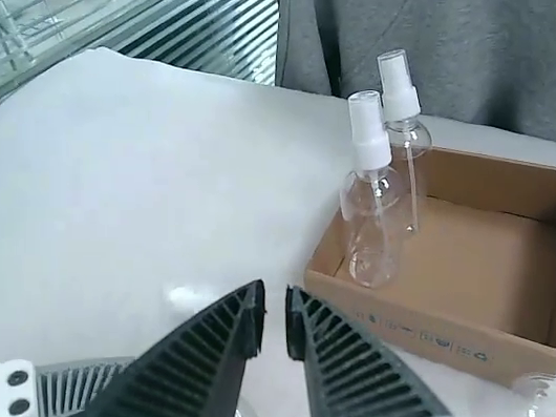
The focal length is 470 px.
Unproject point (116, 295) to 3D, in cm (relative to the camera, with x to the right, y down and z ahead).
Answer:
(-12.9, 7.0, 38.3)

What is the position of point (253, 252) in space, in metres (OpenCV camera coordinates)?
(-0.021, 0.037, 0.398)

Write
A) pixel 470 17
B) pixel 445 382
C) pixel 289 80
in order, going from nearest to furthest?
pixel 445 382, pixel 470 17, pixel 289 80

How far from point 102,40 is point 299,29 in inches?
15.60

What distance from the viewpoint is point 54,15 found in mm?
718

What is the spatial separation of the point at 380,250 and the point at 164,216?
0.692 ft

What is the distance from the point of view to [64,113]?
61.1cm

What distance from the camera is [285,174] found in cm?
47.1

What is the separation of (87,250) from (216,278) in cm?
12.7

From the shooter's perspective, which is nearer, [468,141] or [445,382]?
[445,382]

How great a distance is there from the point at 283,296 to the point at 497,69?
11.32 inches

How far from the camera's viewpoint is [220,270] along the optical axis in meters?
0.39

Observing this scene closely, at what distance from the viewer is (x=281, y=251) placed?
0.40 meters

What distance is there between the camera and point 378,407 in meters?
0.09

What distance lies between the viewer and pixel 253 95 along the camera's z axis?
59.6 cm

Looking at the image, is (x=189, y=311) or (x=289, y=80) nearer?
(x=189, y=311)

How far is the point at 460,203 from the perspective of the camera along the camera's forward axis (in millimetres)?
402

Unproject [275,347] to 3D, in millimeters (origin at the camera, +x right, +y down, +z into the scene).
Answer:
(-2, 97, 329)

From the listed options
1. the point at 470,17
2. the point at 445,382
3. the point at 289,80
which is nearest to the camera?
the point at 445,382

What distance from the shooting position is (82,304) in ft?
1.25

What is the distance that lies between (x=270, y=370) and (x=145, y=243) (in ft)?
0.57

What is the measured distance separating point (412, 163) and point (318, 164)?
15.3 cm

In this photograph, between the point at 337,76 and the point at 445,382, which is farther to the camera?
the point at 337,76
